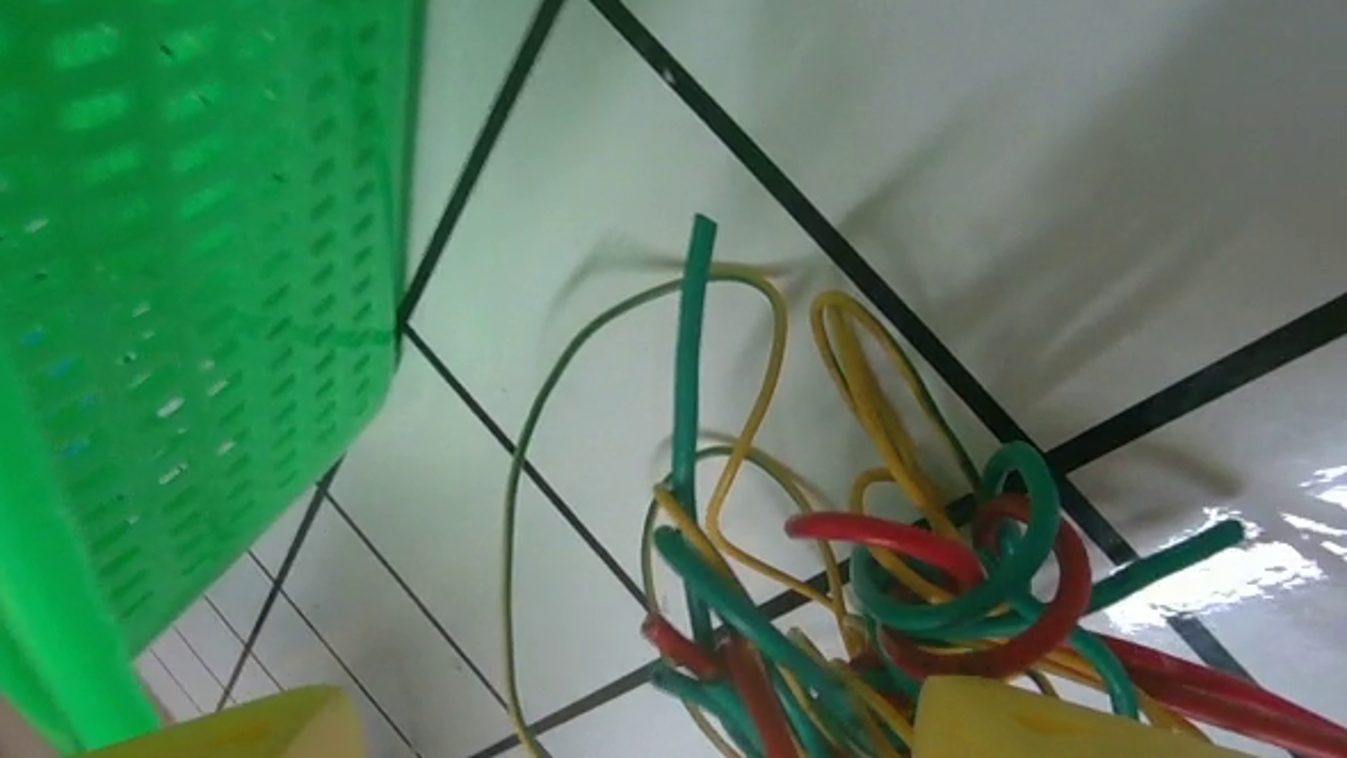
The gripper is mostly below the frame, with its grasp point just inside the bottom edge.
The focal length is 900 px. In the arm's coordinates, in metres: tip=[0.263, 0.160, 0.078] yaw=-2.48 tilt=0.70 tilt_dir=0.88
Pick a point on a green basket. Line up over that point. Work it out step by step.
Green basket: pixel (151, 35)
Going straight down, the gripper lands at: (913, 425)
Error right in the image ≈ -0.074 m
Error up in the image ≈ 0.059 m
Image right, in the arm's axes = (cos(yaw), sin(yaw)) = (cos(-2.48), sin(-2.48)) = (-0.789, -0.614)
Image up, in the arm's axes = (-sin(yaw), cos(yaw)) = (0.614, -0.789)
Move = error right × image right + error up × image up = -0.074 × (-0.789, -0.614) + 0.059 × (0.614, -0.789) = (0.095, -0.001) m
New position = tip + move = (0.263, 0.160) + (0.095, -0.001) = (0.358, 0.159) m
Distance to move = √(0.095² + (-0.001)²) = 0.095 m
Already lined up (within 0.02 m)? 0.095 ≥ 0.02, so no
